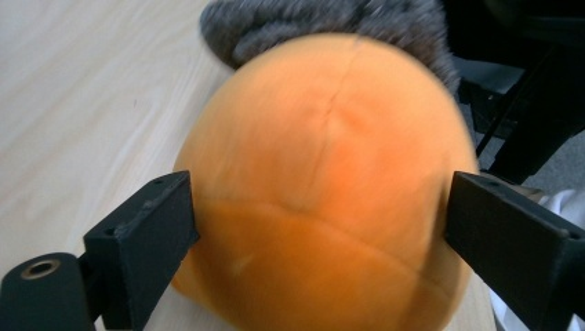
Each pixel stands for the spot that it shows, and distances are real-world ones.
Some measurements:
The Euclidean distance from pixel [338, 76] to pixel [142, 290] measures 0.08 meters.
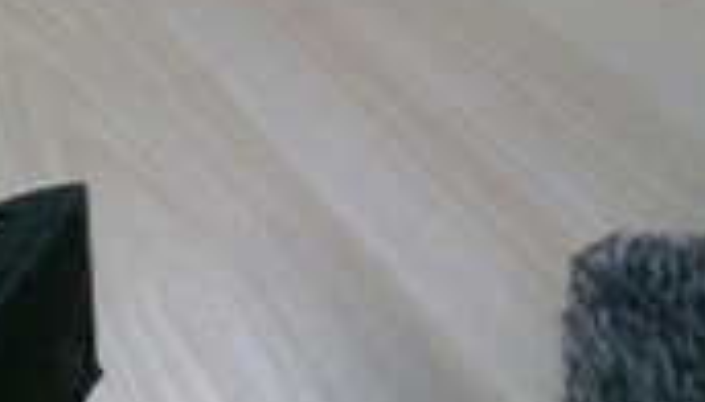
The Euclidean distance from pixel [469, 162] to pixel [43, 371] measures 0.11 meters.
